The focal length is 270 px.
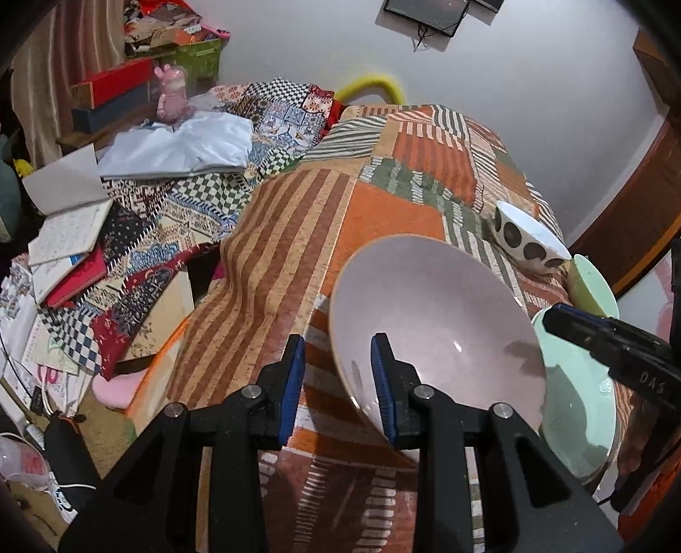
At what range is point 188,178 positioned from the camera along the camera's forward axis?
0.461 metres

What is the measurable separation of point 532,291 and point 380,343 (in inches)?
10.42

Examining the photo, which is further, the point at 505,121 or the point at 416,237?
the point at 505,121

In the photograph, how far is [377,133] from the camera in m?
0.469

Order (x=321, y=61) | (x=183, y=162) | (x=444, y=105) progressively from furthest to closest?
(x=444, y=105) > (x=321, y=61) > (x=183, y=162)

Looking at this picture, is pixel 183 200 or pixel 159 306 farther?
pixel 183 200

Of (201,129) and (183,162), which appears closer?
(183,162)

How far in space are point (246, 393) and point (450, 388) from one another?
0.128 meters

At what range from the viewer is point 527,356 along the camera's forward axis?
14.2 cm

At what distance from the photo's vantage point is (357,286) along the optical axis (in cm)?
15.0

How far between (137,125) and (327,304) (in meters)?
0.896

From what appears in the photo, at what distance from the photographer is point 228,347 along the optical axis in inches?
6.17

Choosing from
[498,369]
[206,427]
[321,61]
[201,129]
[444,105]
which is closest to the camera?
[206,427]

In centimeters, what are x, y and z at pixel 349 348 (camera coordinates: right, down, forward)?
(0.5, 3.7, 13.5)

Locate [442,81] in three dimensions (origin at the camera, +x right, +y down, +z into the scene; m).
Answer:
(0.586, -1.127, 1.137)

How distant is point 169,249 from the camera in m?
0.410

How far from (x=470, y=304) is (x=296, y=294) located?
122 millimetres

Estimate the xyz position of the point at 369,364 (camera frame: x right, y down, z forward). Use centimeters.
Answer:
(1.6, 4.8, 14.0)

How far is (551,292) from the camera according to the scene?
0.896 ft

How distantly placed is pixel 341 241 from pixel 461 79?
5.200 feet

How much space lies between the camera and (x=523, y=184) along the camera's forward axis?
1.805ft

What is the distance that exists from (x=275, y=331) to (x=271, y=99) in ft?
3.046

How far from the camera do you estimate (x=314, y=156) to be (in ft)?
1.411
